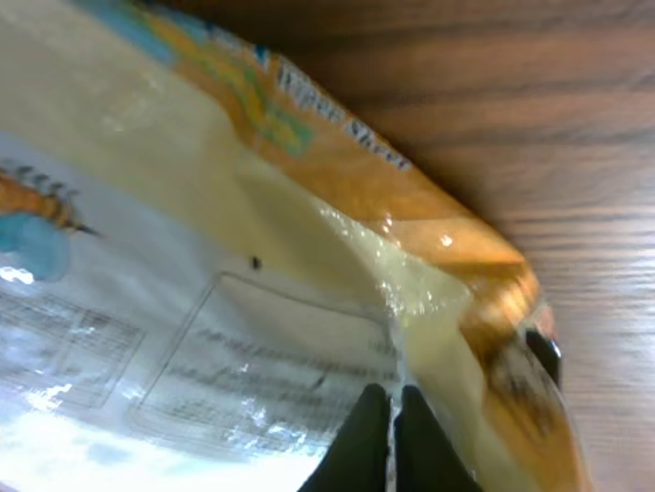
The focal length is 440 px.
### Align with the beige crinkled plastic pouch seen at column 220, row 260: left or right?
left

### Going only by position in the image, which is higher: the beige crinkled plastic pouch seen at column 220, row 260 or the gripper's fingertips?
the beige crinkled plastic pouch seen at column 220, row 260

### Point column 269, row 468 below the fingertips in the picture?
yes

